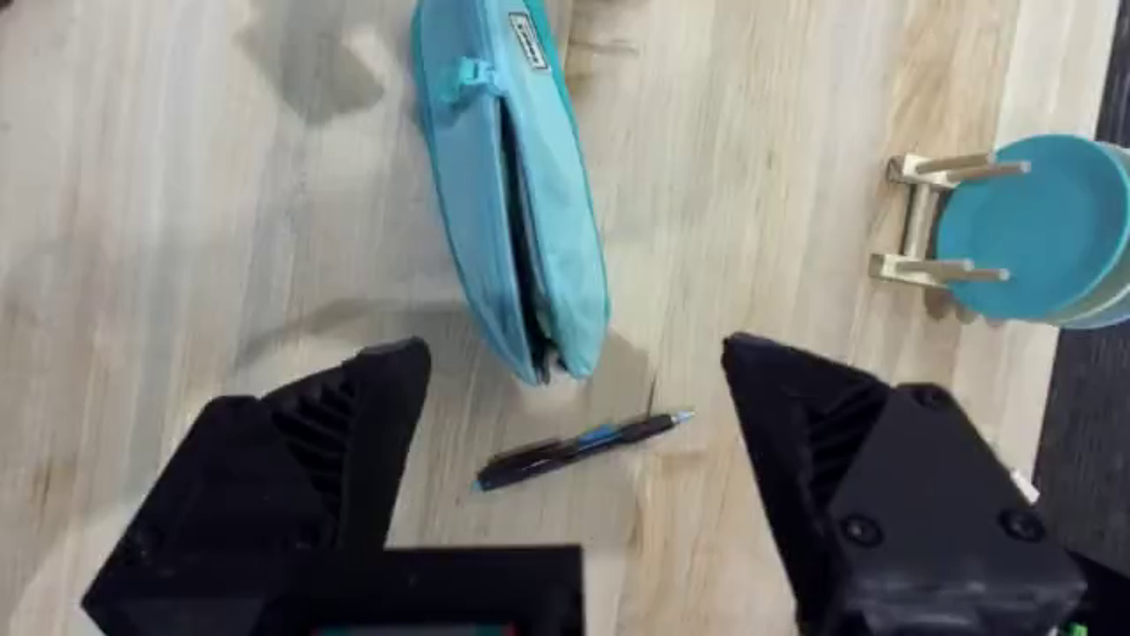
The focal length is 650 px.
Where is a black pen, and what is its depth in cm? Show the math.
Location: (580, 447)
Opposite edges: (476, 477), (691, 413)
Size in the image = √((691 − 476)² + (477 − 413)²) = 224 px
Real size ≈ 14.4 cm
Depth = focal length × real size ÷ size in the image = 650 × 14.4 ÷ 224 = 41.8 cm
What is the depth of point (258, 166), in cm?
36.2
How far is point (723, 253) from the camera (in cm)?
42.5
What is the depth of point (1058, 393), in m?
1.576
